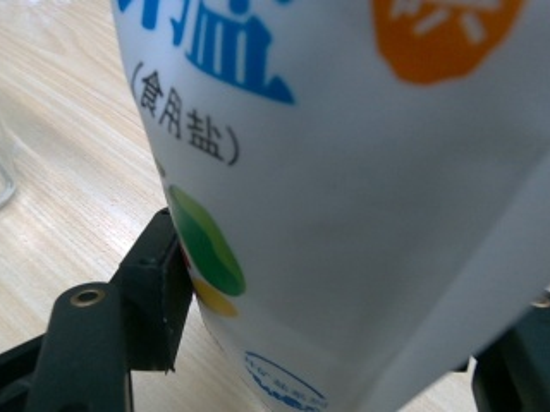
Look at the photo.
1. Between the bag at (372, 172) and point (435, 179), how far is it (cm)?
0.7 centimeters
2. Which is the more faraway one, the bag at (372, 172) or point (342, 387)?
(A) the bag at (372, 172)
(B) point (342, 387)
(B) point (342, 387)
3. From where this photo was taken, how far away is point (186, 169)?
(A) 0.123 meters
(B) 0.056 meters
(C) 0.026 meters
(B) 0.056 meters
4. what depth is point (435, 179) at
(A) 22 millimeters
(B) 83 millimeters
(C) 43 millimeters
(C) 43 millimeters
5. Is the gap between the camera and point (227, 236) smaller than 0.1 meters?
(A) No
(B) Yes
(B) Yes
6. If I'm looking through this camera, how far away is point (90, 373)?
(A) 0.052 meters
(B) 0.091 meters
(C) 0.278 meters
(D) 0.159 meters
(A) 0.052 meters
